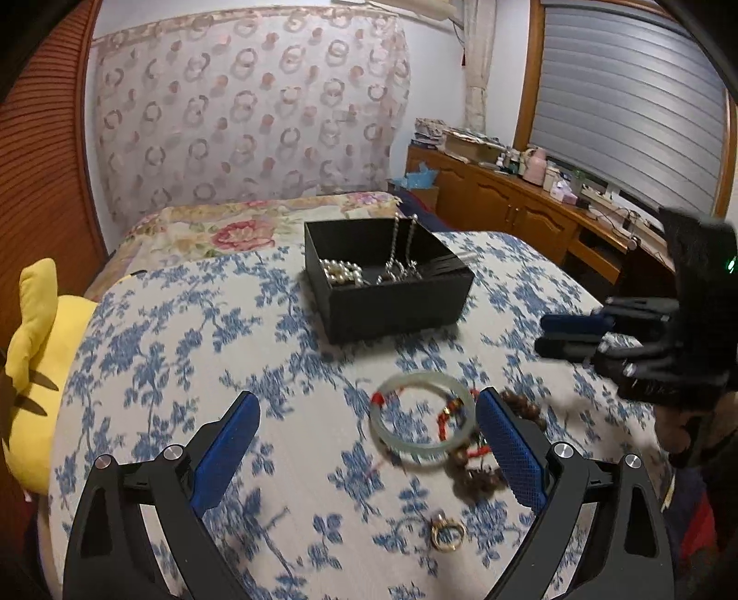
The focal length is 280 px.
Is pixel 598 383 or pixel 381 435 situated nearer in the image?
pixel 381 435

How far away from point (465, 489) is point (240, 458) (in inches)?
5.36

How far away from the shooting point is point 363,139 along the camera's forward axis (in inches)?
72.62

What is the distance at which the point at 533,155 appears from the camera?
1323 mm

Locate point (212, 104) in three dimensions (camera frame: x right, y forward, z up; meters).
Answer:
(-1.014, 1.251, 1.364)

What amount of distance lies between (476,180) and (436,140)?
57.9cm

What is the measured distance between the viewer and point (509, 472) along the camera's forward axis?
0.248ft

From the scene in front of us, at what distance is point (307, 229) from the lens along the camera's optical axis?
26.9cm

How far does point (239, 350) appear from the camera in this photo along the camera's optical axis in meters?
0.216

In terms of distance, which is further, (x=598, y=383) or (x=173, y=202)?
(x=173, y=202)

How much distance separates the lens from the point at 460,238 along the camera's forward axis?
43.4 cm

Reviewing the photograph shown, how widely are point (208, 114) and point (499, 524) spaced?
215.9 centimetres

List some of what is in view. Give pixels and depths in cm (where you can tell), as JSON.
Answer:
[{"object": "pale green jade bangle", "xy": [422, 426]}, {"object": "blue-flowered cloth", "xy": [184, 360], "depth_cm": 19.8}, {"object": "black square box", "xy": [396, 300], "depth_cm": 22.1}]

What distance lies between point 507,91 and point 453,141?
66.8 centimetres

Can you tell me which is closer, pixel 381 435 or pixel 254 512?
pixel 254 512

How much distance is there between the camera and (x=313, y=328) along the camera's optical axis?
24.5 cm

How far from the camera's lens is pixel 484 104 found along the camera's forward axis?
159.8cm

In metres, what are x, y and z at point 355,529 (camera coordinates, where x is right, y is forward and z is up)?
(-0.007, 0.125, -0.120)
